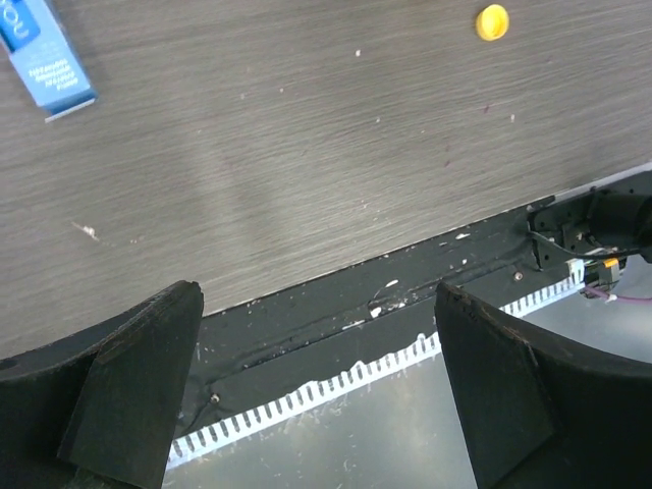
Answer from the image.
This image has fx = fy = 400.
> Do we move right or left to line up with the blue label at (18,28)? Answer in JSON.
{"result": "left"}
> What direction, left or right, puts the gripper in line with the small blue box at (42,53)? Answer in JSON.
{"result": "left"}
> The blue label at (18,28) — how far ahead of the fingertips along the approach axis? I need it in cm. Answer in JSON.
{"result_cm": 20.3}
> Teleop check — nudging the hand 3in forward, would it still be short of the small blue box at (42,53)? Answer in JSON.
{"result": true}
